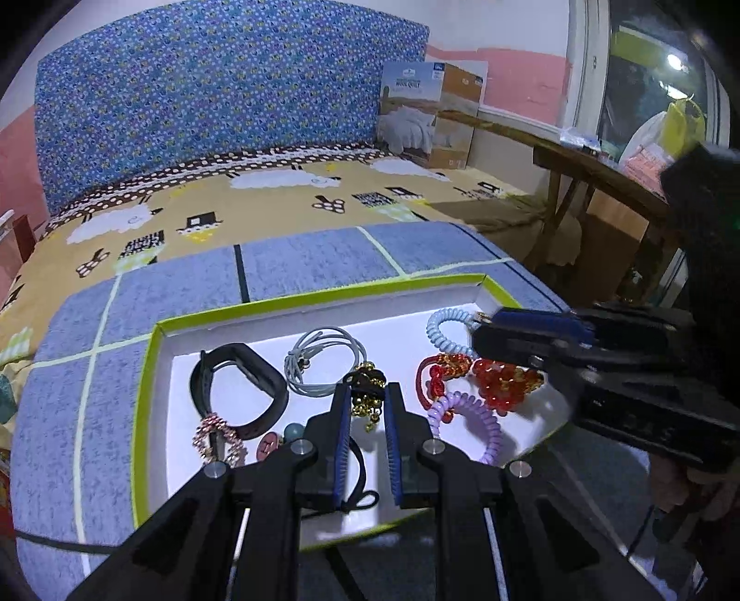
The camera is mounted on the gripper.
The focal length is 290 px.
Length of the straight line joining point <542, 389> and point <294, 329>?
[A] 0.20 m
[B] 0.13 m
A
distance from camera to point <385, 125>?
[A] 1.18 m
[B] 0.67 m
A
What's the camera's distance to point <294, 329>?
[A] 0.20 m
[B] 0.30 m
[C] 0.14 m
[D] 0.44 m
A
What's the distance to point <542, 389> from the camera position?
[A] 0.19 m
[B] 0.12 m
A
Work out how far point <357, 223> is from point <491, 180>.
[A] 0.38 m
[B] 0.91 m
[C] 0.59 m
B
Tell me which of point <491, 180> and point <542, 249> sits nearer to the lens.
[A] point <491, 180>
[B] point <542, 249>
B
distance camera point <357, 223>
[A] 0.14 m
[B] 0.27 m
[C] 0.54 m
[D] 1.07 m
C
